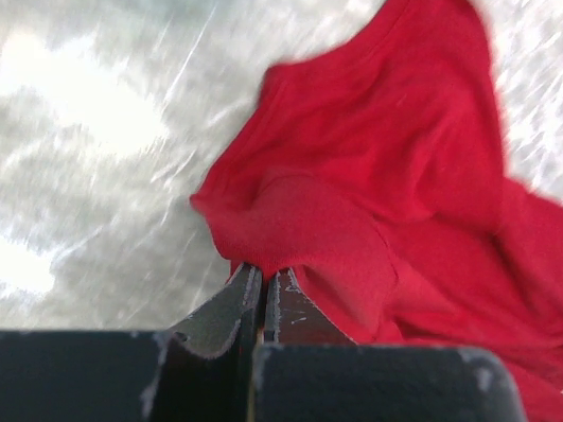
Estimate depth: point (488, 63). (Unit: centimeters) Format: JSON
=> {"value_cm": 38.5}
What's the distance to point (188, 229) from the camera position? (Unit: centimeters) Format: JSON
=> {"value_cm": 32.0}
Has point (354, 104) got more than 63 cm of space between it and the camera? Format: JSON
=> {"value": false}
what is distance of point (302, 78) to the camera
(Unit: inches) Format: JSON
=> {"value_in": 13.4}
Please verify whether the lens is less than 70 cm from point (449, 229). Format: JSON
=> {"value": true}
